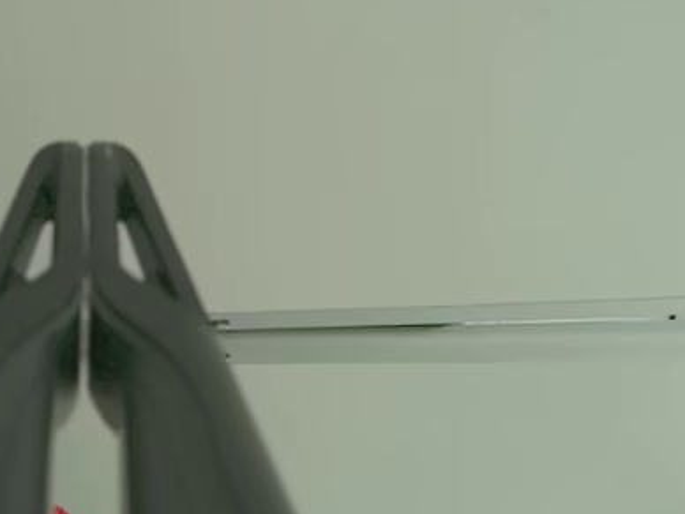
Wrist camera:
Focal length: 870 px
As far as I can tell, the spot at x=334, y=228 is 83.9 cm from the camera.
The spot at x=223, y=225 and the spot at x=299, y=0 differ in depth, and the closer of them is the spot at x=299, y=0.
The camera is separated from the spot at x=431, y=412 by 97.7 cm.
The straight-line distance between the spot at x=435, y=99 and the spot at x=334, y=228 is 15.8 cm.
Comparing the spot at x=516, y=2 with the spot at x=671, y=294, the object at greater depth is the spot at x=671, y=294.
The range from the camera to the spot at x=435, y=99 is 74.9 cm.
